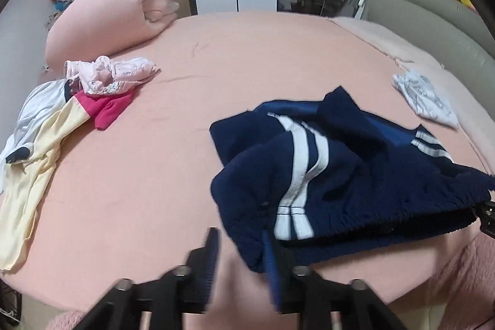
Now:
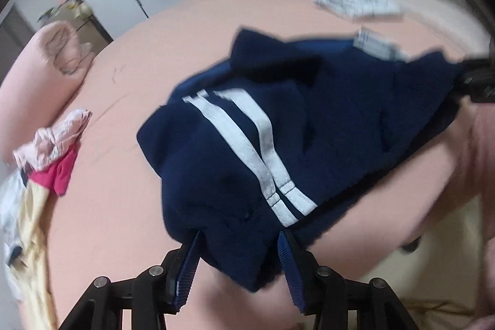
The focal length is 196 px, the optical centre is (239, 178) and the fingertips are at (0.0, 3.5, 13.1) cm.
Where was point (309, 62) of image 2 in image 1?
[375, 141]
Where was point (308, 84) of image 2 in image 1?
[363, 158]
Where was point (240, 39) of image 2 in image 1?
[334, 94]
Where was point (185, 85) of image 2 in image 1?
[272, 105]
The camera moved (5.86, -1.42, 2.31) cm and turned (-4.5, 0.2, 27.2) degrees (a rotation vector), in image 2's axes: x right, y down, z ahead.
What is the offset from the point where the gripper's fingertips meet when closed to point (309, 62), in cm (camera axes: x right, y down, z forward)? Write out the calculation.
In image 1: (375, 141)
Lens distortion: too large to triangulate
Depth ≈ 15.4 cm
Right of the camera ≈ 6.7 cm
Down from the camera ≈ -11.1 cm
From the fingertips = (right, down, depth) − fingertips = (6.7, -11.1, 15.4) − (0.0, 3.5, 13.1) = (6.7, -14.6, 2.3) cm
Between the fingers? no
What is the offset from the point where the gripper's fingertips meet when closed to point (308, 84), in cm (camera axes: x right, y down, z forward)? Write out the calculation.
In image 1: (363, 158)
Lens distortion: too large to triangulate
Depth ≈ 16.3 cm
Right of the camera ≈ 6.5 cm
Down from the camera ≈ -8.9 cm
From the fingertips = (right, down, depth) − fingertips = (6.5, -8.9, 16.3) − (0.0, 3.5, 13.1) = (6.5, -12.4, 3.2) cm
Between the fingers? no
